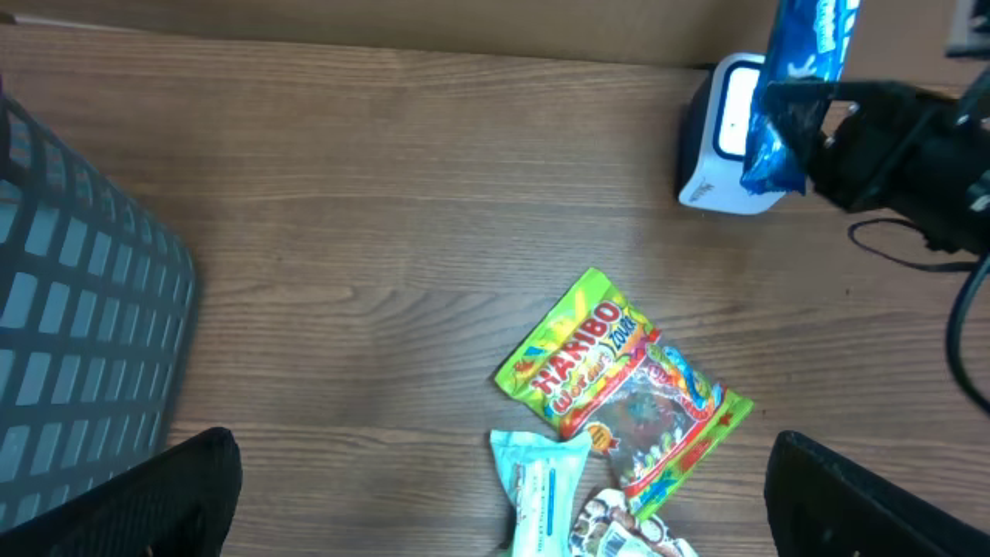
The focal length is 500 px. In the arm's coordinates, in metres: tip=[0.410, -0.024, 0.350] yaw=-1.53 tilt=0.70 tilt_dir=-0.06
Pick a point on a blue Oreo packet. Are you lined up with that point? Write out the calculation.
Blue Oreo packet: at (823, 23)
Where the gripper would land if lowered straight down: (462, 416)
Gap right in the image ≈ 0.221 m
Gap up in the image ≈ 0.246 m
Image right, in the arm's axes = (cos(yaw), sin(yaw)) = (cos(-1.53), sin(-1.53)) = (0.041, -0.999)
Image up, in the arm's axes = (-sin(yaw), cos(yaw)) = (0.999, 0.041)
Move = gap right × image right + gap up × image up = 0.221 × (0.041, -0.999) + 0.246 × (0.999, 0.041) = (0.255, -0.211) m
New position = tip + move = (0.410, -0.024) + (0.255, -0.211) = (0.665, -0.235) m
Length of the move = √(0.255² + (-0.211)²) = 0.331 m
Lined up (within 0.02 m)? 0.331 ≥ 0.02, so no
